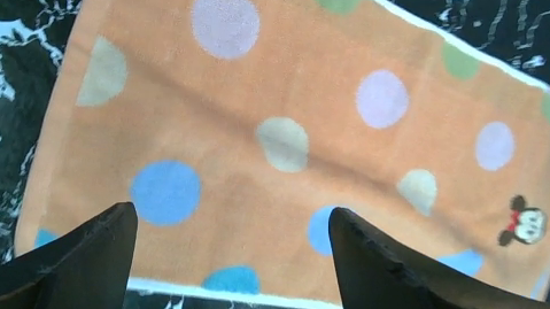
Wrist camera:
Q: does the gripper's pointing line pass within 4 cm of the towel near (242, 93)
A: nope
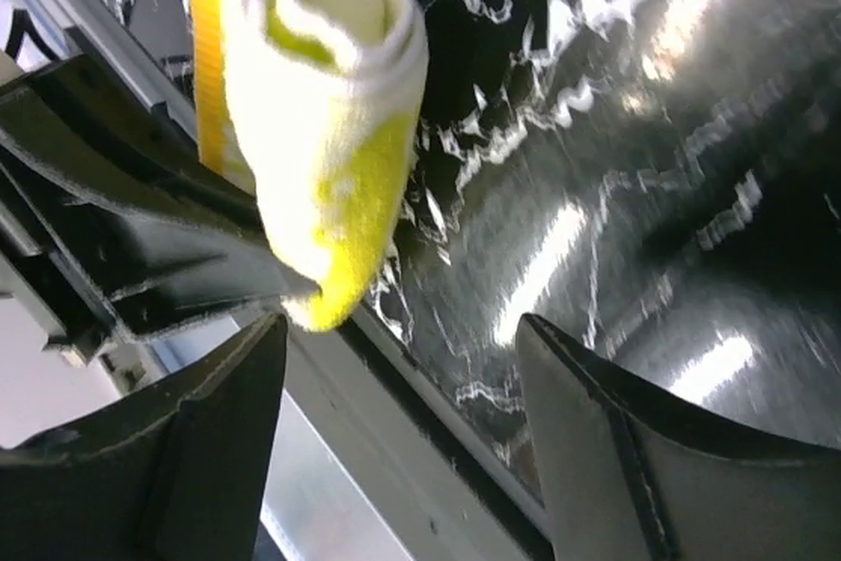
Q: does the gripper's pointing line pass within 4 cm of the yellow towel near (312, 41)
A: nope
